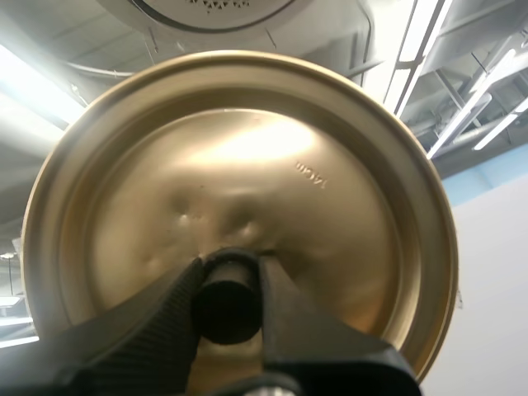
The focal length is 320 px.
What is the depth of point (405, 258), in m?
0.133
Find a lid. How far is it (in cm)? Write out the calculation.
Location: (257, 152)
Endpoints: (37, 182), (453, 228)
Span in pixels = √((453 − 37)² + (228 − 182)²) = 419 px
True span ≈ 16.6 cm
Depth = focal length × true span / span in pixels = 320 × 16.6 / 419 = 12.7 cm
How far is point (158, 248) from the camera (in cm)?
13.8
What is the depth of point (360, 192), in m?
0.133
